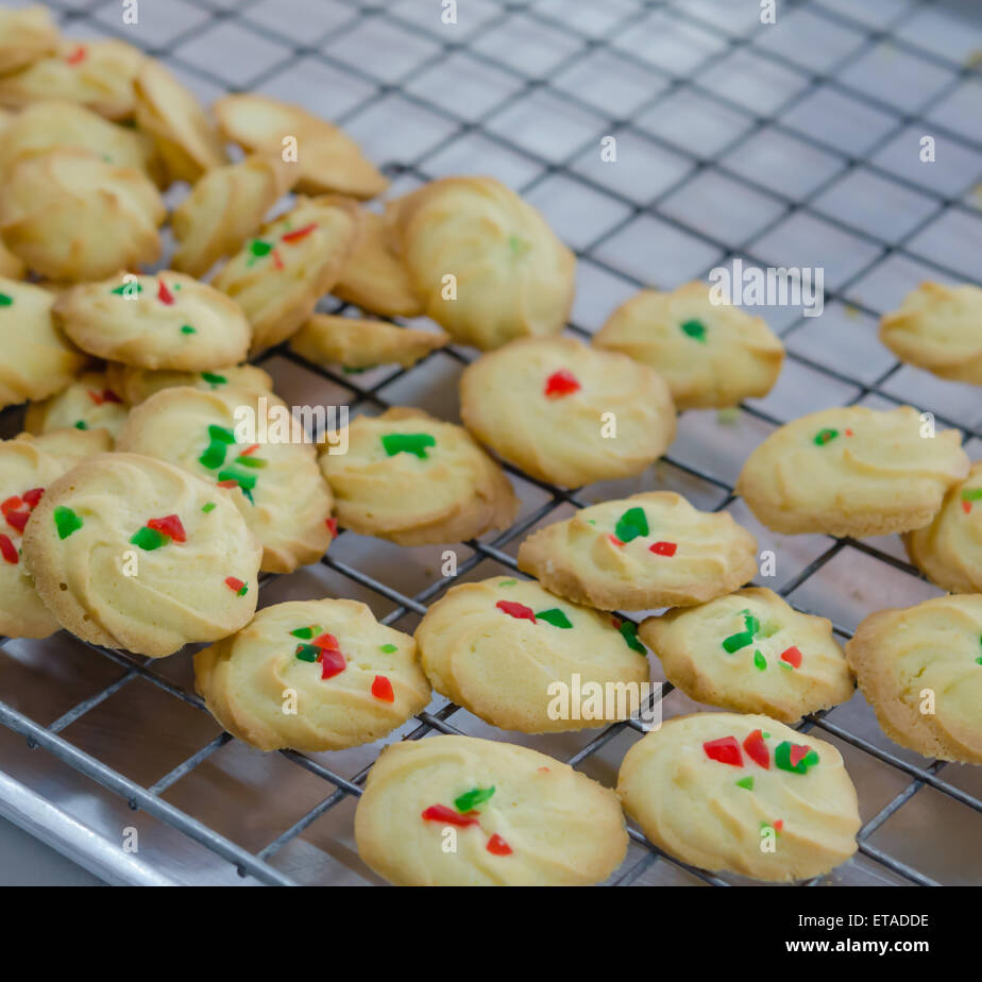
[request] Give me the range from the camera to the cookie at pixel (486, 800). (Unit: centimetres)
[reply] Around 46.1 cm.
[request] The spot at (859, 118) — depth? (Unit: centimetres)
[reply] Around 66.2 cm.
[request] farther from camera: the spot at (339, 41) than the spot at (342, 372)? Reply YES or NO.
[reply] YES.
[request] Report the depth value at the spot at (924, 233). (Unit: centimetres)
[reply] Around 62.8 cm.
